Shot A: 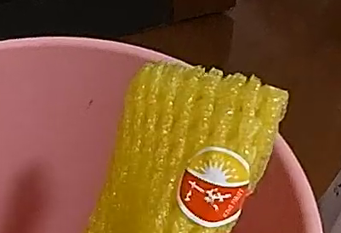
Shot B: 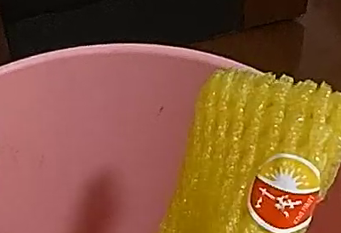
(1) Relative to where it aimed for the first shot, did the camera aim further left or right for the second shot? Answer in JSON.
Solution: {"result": "left"}
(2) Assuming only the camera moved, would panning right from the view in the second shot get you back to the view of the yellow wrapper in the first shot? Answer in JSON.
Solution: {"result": "yes"}
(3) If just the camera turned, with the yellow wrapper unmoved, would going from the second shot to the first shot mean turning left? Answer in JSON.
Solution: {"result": "no"}
